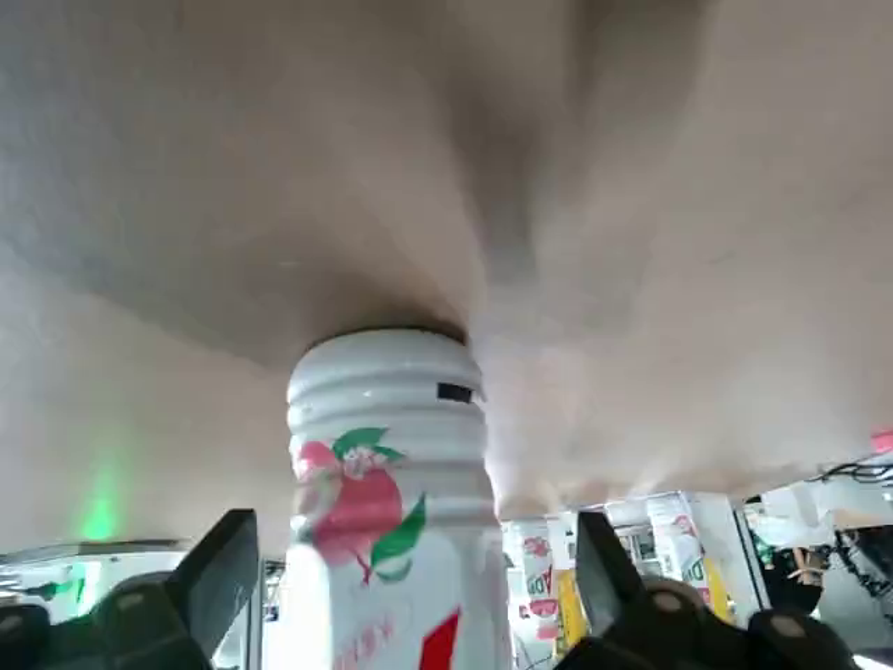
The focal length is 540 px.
In which direction and by how much should the end effector translate sideways to align with the red-and-green label at column 374, row 490? A rough figure will do.
Answer:
Left by 11 millimeters
How far is the red-and-green label at column 374, row 490 from me, looking through this camera? A rough figure will do.
Answer:
About 143 millimeters
How far up or down in the gripper frame must the TCP shift to be aligned with the red-and-green label at column 374, row 490? A rough figure will do.
Answer:
Up by 13 millimeters
